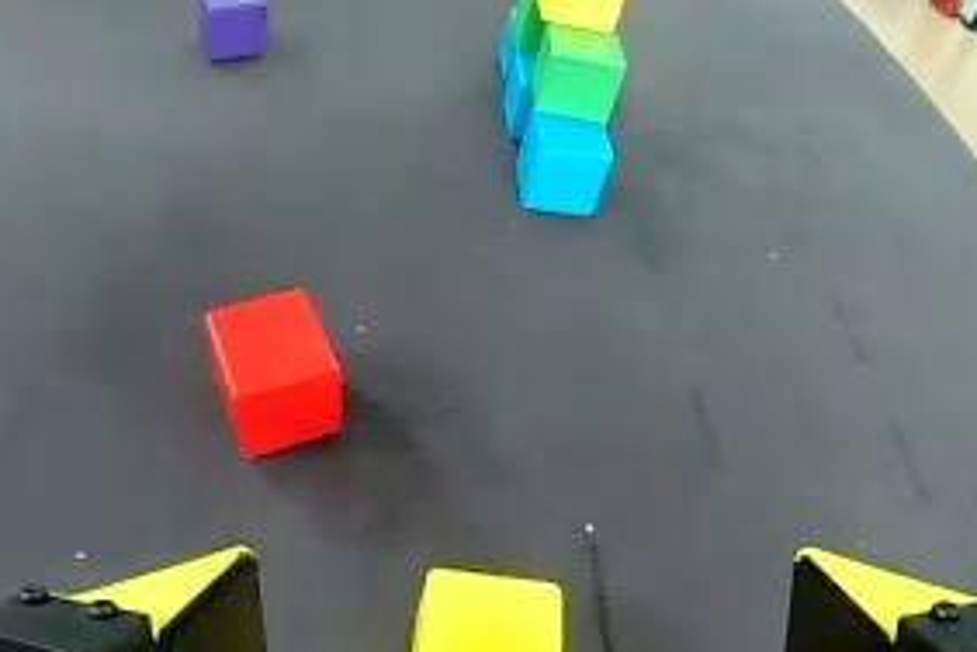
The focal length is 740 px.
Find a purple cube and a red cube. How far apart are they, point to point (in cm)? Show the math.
Purple cube: at (233, 8), depth ≈ 30.0 cm
Red cube: at (278, 372), depth ≈ 17.5 cm
Difference in the image plane ≈ 17.6 cm
Depth difference = 30.0 - 17.5 = 12.5 cm
Distance = sqrt(difference in the image plane^2 + depth difference^2) = sqrt(17.6^2 + 12.5^2) = 21.6 cm
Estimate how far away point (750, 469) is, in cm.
22.6
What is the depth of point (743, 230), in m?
0.313
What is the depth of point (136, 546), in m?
0.161
